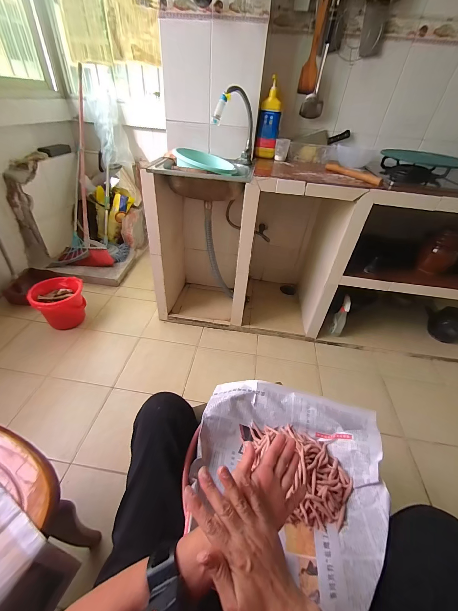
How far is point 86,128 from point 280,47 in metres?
1.360

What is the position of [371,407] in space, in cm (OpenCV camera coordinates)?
(62.7, 45.1, 112.7)

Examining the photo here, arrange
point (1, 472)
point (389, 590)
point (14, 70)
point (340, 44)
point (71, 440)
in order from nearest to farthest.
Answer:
point (389, 590), point (1, 472), point (71, 440), point (340, 44), point (14, 70)

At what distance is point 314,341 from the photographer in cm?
140.0

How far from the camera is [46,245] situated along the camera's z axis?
1.680 m

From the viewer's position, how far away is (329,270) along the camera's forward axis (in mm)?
1156

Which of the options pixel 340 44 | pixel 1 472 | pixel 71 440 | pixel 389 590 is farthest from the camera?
pixel 340 44

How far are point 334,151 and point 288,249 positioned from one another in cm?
59.3

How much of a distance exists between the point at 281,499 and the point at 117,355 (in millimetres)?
1096

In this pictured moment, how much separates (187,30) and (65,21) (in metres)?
1.161

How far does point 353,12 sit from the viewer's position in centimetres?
101.7

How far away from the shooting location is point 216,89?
1078mm

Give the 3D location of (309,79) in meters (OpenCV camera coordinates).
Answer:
(0.334, -0.939, 1.100)

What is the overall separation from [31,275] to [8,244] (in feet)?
0.683

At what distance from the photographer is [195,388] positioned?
1138mm

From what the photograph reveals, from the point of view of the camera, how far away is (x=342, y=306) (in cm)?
132.6

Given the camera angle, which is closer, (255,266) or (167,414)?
(167,414)

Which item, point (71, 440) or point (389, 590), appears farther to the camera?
point (71, 440)

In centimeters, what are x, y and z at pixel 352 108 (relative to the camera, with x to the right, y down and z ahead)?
(55.9, -88.8, 119.4)

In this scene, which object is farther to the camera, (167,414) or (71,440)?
(71,440)

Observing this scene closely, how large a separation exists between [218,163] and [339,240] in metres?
0.619

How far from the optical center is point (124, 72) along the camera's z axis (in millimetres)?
1705

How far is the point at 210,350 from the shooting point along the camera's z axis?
1.322 metres
